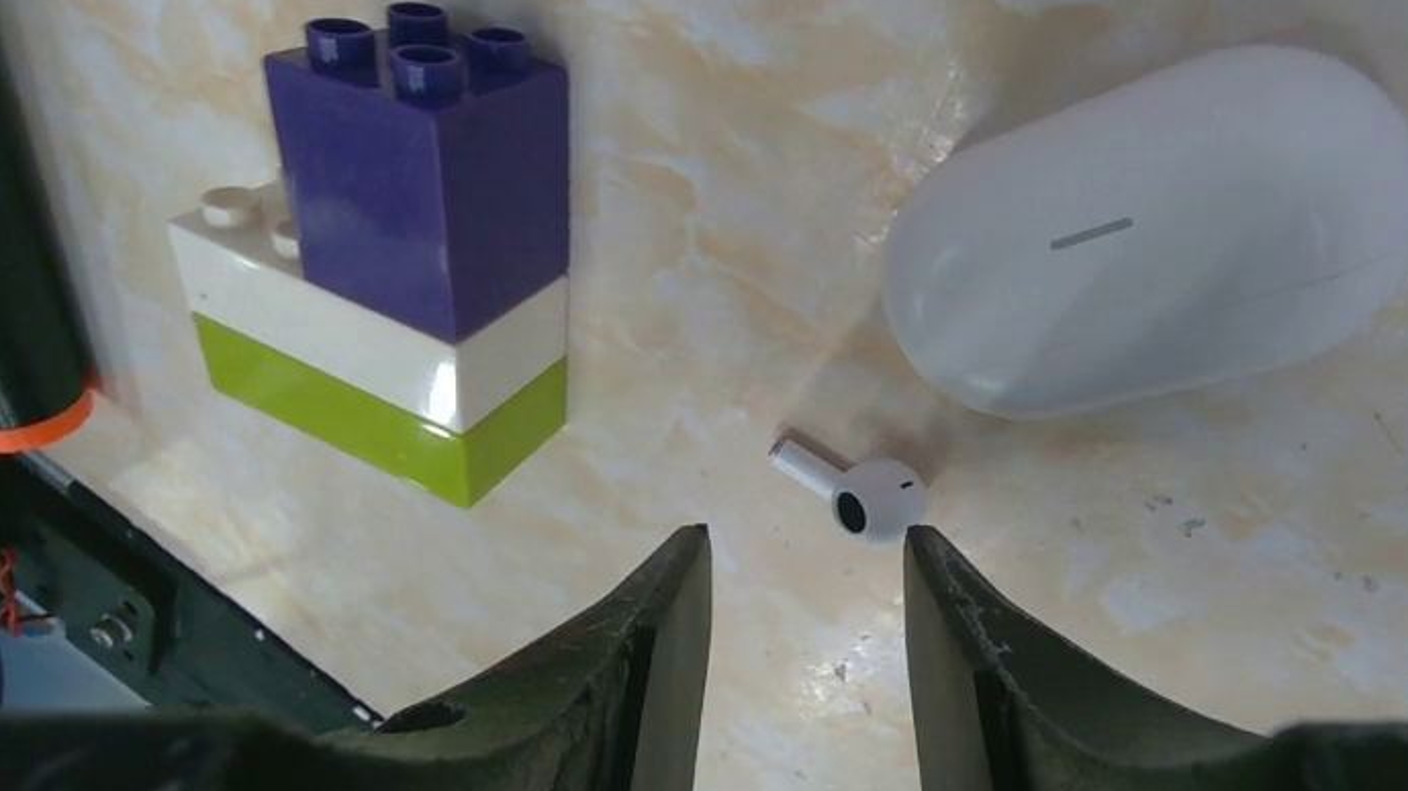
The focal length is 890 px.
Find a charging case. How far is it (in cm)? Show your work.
Location: (1159, 244)
Edge pixels: (1119, 88), (1187, 387)
Span in pixels = √((1187 − 1119)² + (387 − 88)²) = 307 px
Physical span ≈ 3.8 cm
Depth = focal length × physical span / span in pixels = 890 × 3.8 / 307 = 11.0 cm
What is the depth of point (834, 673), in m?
0.203
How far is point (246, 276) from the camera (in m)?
0.156
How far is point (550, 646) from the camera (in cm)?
8.8
